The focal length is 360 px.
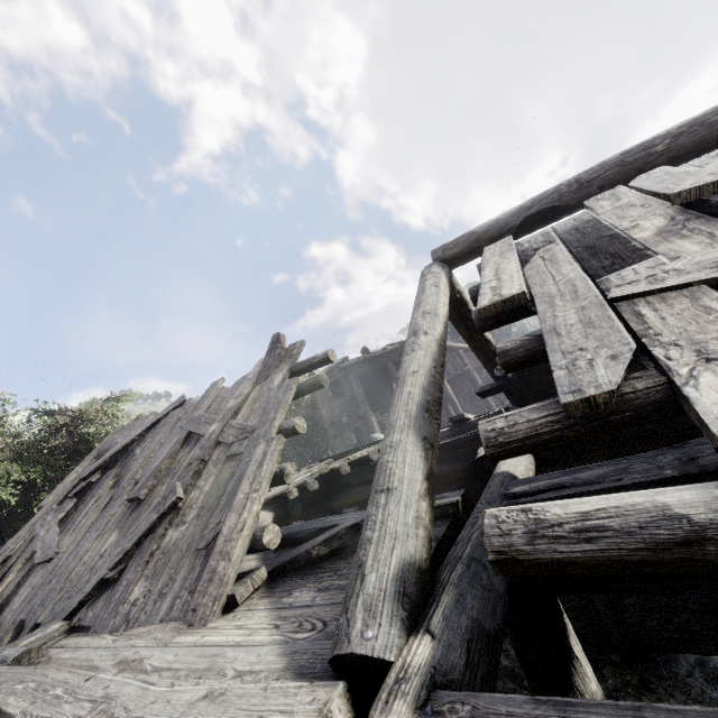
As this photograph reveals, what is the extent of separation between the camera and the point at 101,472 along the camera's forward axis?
7.64 m

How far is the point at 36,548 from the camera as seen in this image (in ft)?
20.7

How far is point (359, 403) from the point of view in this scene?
19.5 m

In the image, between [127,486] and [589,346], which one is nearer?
[589,346]

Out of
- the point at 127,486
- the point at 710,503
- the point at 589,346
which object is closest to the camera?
the point at 710,503

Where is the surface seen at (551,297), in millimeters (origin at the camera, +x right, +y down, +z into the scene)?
(1393, -443, 2600)

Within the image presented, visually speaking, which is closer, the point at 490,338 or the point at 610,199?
the point at 610,199

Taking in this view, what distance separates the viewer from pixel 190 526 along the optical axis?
13.9 ft

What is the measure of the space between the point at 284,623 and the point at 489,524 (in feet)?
6.45

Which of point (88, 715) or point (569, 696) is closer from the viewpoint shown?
point (88, 715)

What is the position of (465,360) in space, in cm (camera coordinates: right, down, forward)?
(665, 11, 2252)

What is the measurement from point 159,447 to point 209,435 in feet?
6.43

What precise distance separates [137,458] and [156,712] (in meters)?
6.09

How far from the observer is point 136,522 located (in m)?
5.09

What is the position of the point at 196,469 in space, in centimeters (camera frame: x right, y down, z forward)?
(-226, 154, 500)

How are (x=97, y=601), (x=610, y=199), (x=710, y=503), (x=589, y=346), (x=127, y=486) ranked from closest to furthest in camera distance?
(x=710, y=503), (x=589, y=346), (x=610, y=199), (x=97, y=601), (x=127, y=486)

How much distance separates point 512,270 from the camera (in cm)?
330

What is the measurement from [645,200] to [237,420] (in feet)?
18.7

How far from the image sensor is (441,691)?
52.3 inches

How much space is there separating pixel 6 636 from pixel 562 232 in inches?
337

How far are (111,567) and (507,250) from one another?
19.7 ft

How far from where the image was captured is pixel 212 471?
4.86m

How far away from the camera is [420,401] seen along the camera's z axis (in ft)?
9.68
